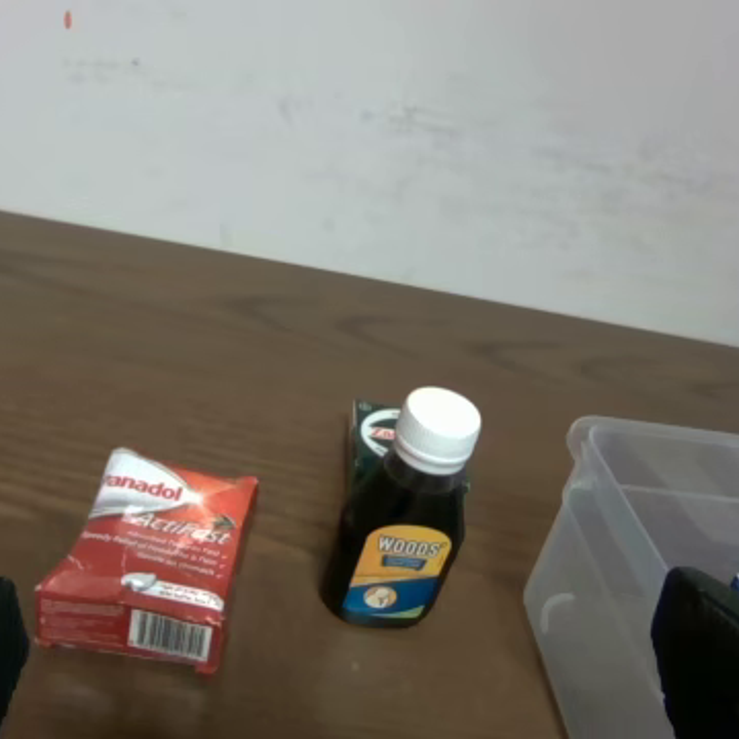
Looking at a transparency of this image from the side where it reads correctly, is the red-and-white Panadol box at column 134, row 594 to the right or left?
Left.
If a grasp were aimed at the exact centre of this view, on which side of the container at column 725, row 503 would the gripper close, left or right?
Left.
